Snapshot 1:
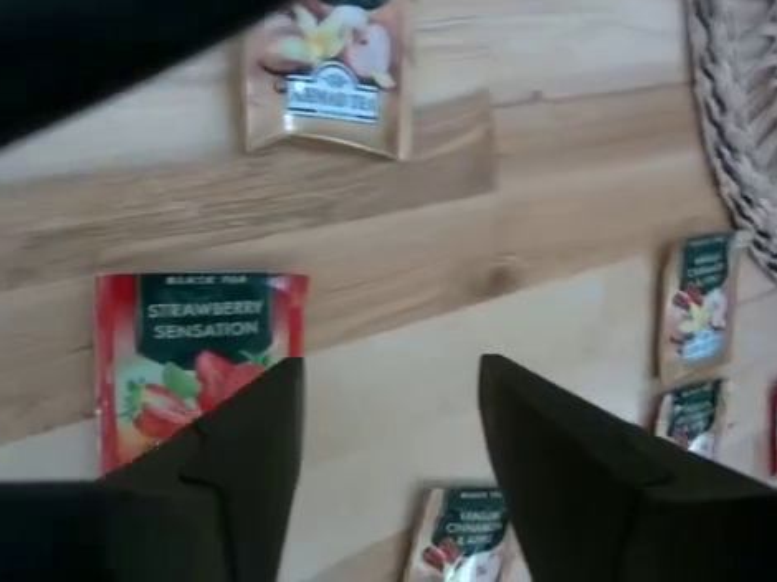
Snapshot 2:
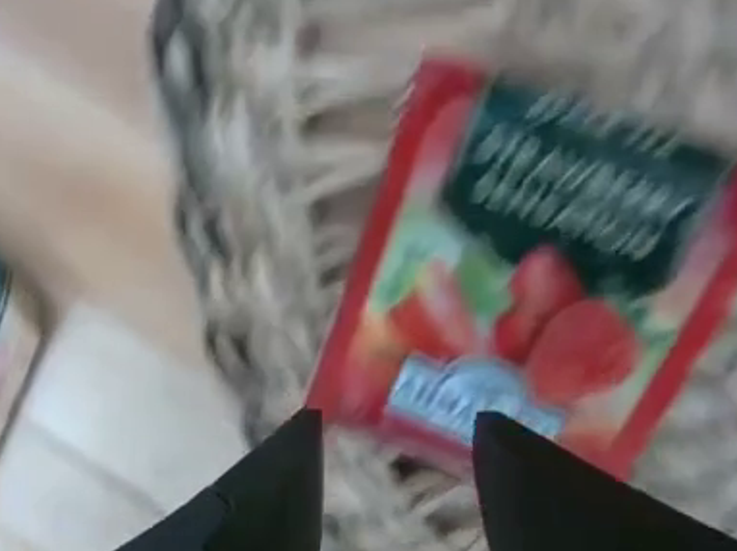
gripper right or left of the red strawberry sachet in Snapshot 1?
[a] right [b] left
[a] right
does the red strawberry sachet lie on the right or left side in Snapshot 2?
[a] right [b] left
[a] right
